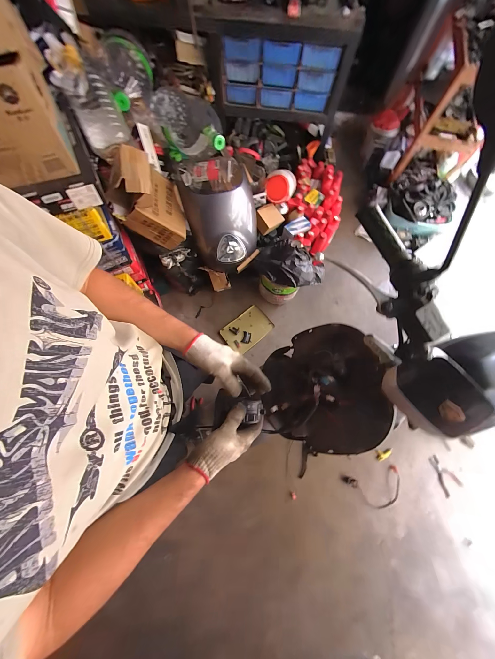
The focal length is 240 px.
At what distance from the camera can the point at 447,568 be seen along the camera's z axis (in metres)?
1.33

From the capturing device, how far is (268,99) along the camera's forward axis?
4.915 ft

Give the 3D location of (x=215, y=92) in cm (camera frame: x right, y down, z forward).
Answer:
(-19.7, -144.4, 144.1)

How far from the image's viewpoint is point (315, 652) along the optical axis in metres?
1.22

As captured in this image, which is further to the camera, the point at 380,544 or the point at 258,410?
the point at 380,544

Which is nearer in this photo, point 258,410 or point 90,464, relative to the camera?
point 90,464

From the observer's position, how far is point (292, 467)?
4.408 feet

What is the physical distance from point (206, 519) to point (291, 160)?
2588 mm

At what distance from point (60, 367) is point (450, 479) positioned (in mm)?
1935

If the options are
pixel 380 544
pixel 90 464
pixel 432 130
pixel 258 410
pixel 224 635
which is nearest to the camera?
pixel 90 464

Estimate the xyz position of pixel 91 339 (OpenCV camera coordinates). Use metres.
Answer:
(-0.160, 0.011, 0.244)

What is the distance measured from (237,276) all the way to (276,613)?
1.83 meters

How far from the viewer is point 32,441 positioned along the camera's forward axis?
7.49 inches

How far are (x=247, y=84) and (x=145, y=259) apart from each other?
1.23 metres

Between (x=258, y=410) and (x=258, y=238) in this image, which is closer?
(x=258, y=410)

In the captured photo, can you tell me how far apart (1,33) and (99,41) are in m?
1.20

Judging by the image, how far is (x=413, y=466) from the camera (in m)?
1.37

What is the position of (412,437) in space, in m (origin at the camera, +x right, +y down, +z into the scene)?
(0.973, 0.641, 1.398)

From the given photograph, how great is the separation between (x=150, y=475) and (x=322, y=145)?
2.13m

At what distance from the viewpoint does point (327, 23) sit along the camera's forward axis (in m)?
1.12

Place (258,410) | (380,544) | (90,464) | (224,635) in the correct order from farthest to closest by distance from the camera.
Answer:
(380,544), (224,635), (258,410), (90,464)

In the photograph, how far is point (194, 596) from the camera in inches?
47.04

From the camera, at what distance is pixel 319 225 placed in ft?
5.26
